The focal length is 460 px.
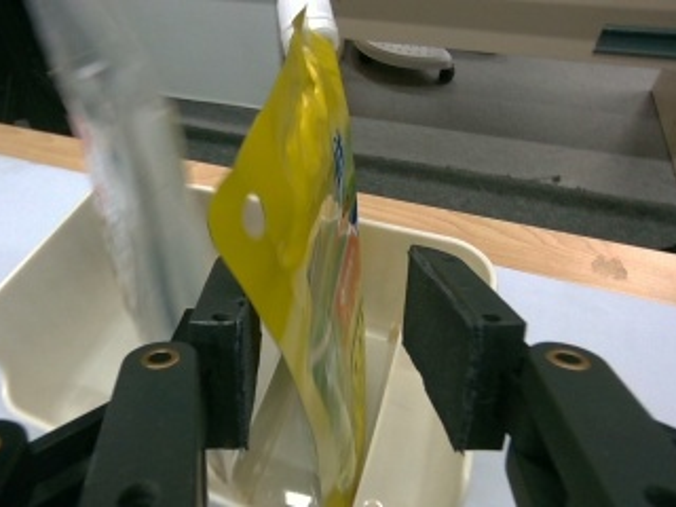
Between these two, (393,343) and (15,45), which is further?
(15,45)

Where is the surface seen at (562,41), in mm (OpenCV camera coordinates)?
(545, -519, 1169)

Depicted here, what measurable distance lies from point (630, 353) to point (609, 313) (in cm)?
3.0

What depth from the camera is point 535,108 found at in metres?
1.64

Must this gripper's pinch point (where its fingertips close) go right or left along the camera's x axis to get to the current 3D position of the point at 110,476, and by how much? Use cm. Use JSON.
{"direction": "left", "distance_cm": 2.1}

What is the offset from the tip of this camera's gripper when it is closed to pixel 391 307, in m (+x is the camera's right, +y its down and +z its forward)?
(0.034, 0.026, 0.173)

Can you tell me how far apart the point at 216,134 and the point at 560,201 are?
1074 mm

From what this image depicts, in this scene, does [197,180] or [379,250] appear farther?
[197,180]

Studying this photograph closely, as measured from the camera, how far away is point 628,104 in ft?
5.43

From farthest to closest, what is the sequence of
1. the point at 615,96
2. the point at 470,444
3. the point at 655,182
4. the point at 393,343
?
the point at 615,96 > the point at 655,182 > the point at 393,343 > the point at 470,444

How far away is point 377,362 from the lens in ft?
0.95

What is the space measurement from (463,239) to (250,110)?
1297mm

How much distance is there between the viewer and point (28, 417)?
211 mm

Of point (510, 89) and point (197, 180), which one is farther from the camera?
point (510, 89)

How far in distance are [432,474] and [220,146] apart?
1386 mm

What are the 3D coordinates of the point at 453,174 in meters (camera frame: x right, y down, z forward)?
(0.338, -0.236, 1.402)

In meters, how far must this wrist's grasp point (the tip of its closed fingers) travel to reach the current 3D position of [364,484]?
0.17

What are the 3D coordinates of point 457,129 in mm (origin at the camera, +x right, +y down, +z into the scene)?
(387, -407, 1549)

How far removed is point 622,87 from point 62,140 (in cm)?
186.6

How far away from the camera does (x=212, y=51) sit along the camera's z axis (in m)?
1.40

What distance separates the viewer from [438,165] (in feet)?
4.68

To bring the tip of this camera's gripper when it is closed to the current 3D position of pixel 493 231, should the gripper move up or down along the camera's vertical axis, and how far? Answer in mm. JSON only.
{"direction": "up", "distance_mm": 25}

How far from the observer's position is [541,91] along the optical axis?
5.623ft

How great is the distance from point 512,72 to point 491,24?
68.6 centimetres

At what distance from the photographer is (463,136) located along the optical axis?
152.5 centimetres

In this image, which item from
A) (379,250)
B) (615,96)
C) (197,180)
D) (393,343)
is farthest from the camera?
(615,96)

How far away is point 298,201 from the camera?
80 mm
